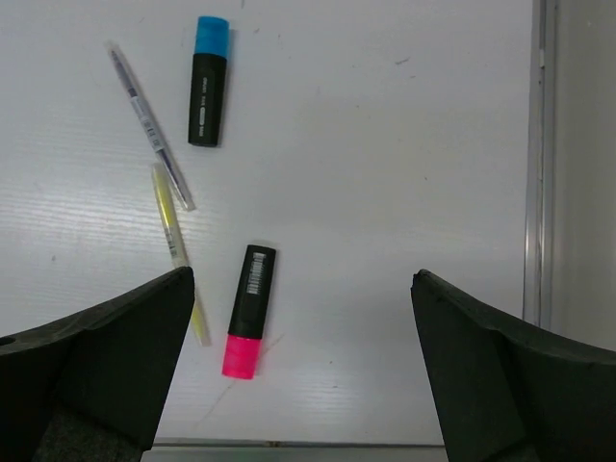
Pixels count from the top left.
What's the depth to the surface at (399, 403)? It's about 31.7cm away.
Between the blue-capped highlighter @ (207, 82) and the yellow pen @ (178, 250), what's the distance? 13.8cm or so.
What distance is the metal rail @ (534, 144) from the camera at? The camera is 34.2cm from the metal rail @ (534, 144).
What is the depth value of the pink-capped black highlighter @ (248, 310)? The pink-capped black highlighter @ (248, 310) sits about 29.5cm away.
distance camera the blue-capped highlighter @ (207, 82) I'd estimate 30.2cm.
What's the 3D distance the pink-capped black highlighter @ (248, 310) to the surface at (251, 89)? roughly 18.3cm
